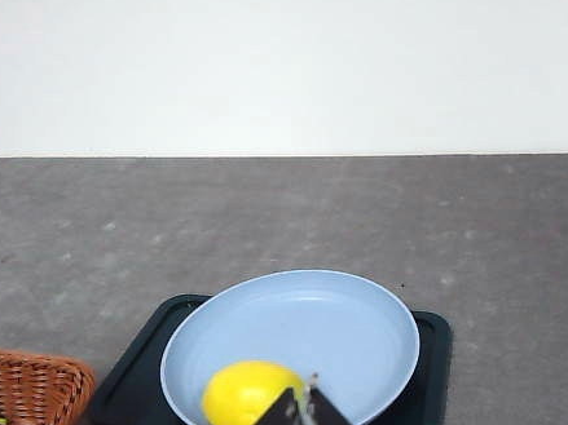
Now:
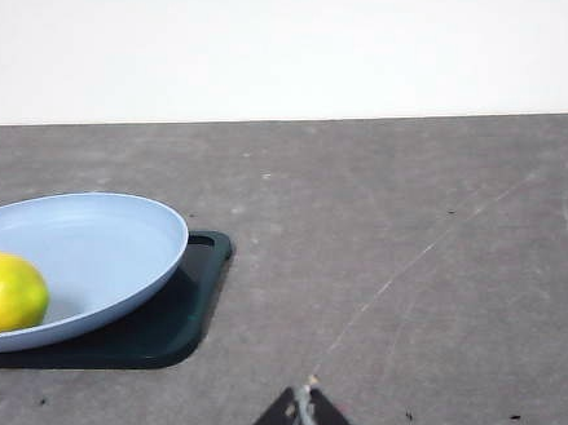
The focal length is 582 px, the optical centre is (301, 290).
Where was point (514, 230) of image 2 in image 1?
out of view
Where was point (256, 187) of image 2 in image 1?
[461, 250]
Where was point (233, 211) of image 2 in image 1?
[442, 281]
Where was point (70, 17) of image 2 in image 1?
[275, 60]
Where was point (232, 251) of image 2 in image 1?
[450, 336]
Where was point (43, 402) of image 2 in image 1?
out of view
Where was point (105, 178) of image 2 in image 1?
[313, 231]
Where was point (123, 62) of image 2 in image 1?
[321, 101]
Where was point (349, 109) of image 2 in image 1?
[549, 143]
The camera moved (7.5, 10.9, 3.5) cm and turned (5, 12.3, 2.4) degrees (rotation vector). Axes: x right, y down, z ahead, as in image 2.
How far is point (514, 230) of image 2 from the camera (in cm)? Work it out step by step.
In image 1: out of view, so can't triangulate
Depth by eye ≈ 47.2 cm
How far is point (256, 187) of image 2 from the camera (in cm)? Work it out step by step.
In image 1: (461, 250)
Lens distortion: small
With the camera's turn undone = (461, 250) rotated by (-5, -12.3, -2.4) degrees = (331, 298)
Disparity in y = 298 - 187 = 111 px
Pixels from centre = 298 - 290 = 8 px
Depth = (focal length * move down - pixels from centre * move ahead) / disparity = (582 * 10.9 - 8 * 3.5) / 111 = (6343.8 - 28) / 111 = 6315.8 / 111 = 56.9 cm
